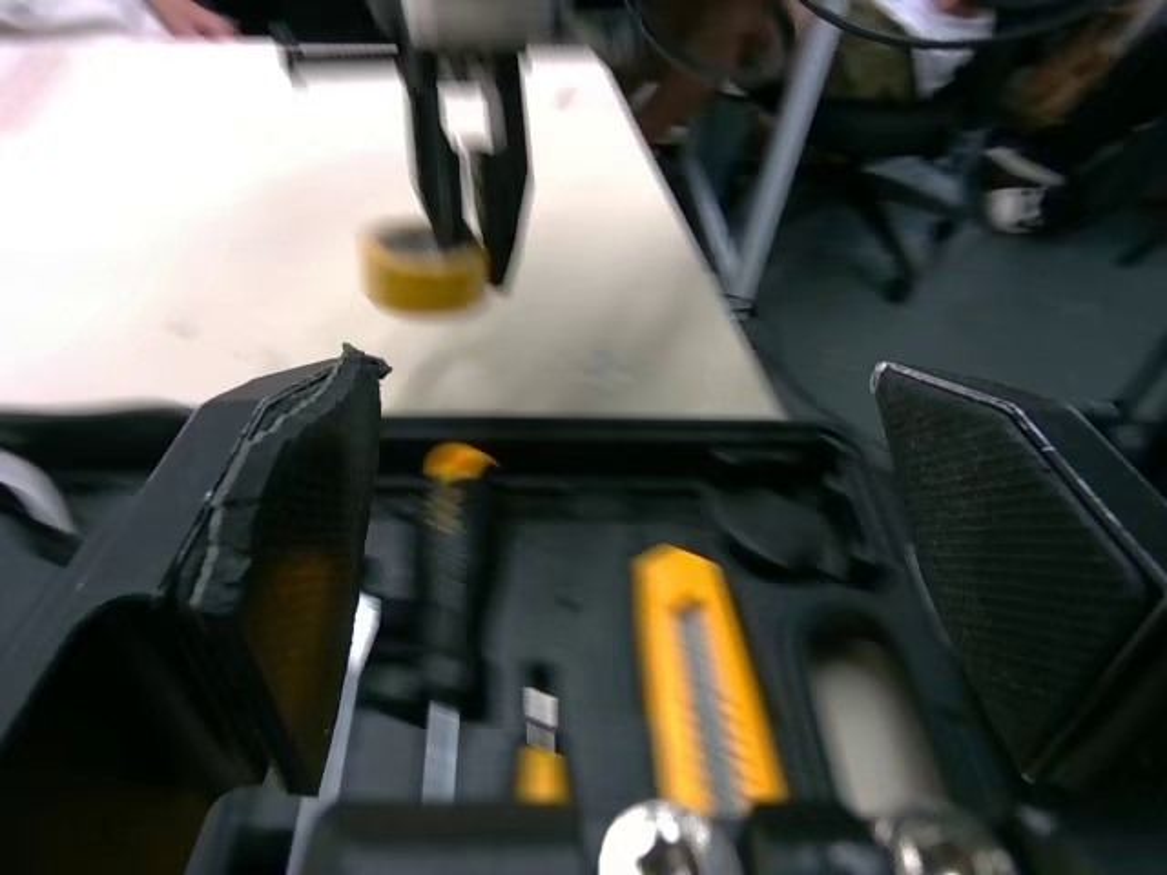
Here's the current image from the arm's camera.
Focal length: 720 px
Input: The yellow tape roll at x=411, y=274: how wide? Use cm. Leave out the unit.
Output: 5
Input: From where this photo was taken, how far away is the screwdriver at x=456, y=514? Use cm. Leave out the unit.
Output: 23
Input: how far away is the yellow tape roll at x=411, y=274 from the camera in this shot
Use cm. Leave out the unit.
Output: 26
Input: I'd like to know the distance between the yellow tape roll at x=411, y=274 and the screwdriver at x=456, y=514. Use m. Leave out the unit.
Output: 0.09
